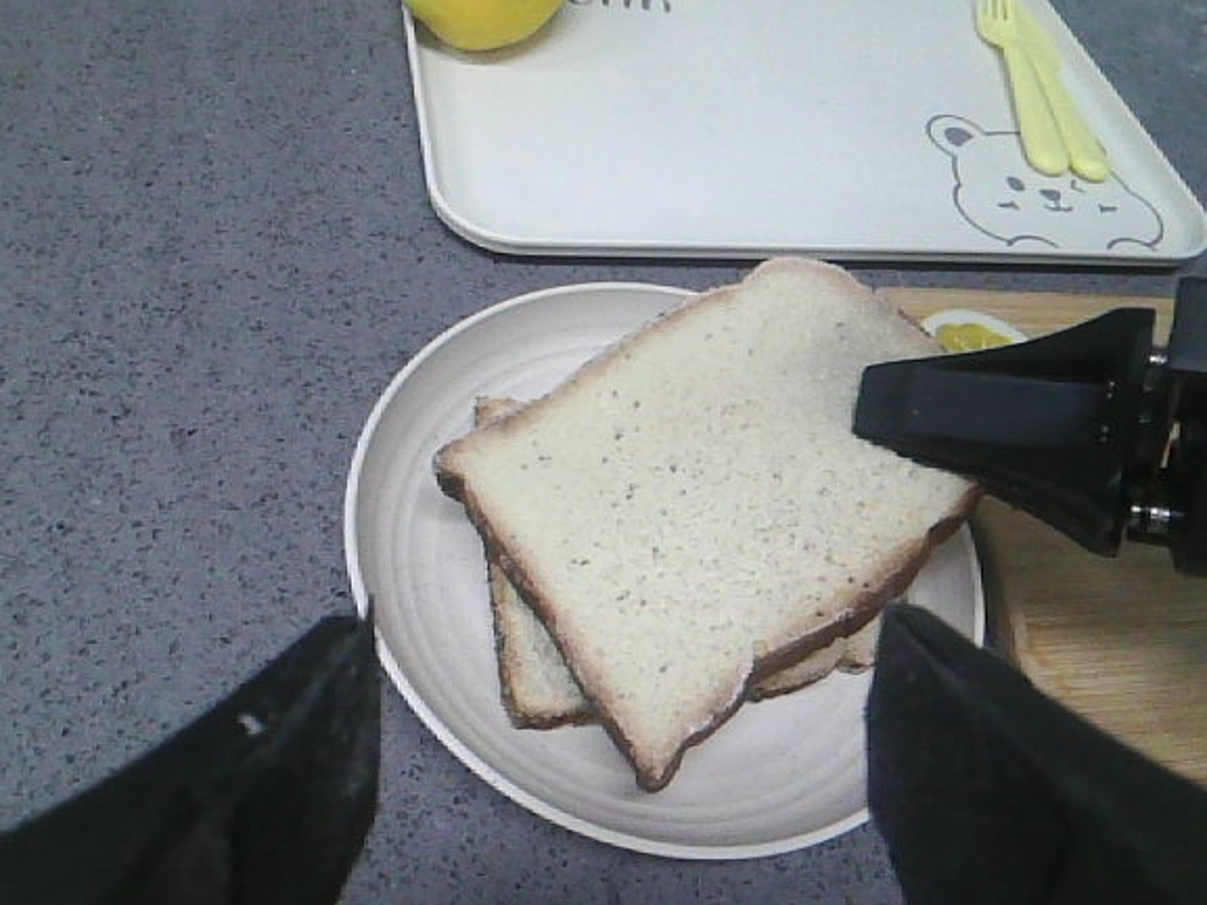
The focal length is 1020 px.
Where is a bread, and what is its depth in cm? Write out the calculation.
Position in the image: (693, 506)
Edges: (627, 335), (799, 689)
Apparent span = √((799 - 627)² + (689 - 335)²) = 394 px
Real span ≈ 11.8 cm
Depth = focal length · real span / apparent span = 1020 · 11.8 / 394 = 30.5 cm
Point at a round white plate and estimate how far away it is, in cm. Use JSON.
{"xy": [421, 485], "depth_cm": 32.5}
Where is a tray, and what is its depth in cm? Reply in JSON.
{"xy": [745, 128], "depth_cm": 48.8}
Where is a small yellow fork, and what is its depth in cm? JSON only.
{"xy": [1036, 99], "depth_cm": 54.5}
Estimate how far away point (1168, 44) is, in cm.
63.8
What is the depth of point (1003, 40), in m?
0.58
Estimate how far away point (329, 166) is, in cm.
41.1
